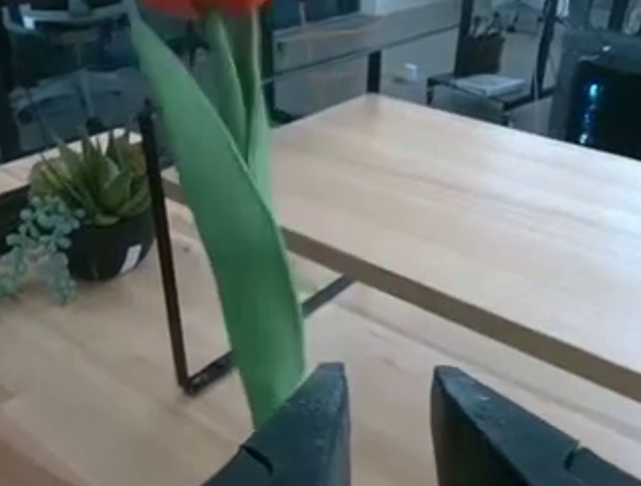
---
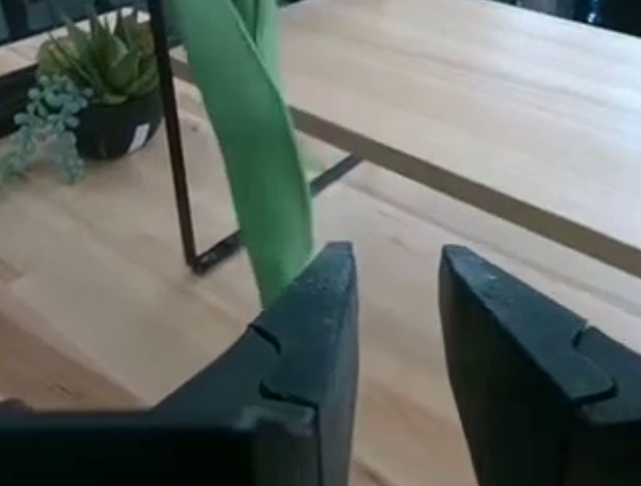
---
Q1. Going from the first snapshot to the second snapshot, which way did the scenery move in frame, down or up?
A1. Up.

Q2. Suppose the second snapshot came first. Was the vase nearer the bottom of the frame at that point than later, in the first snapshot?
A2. No.

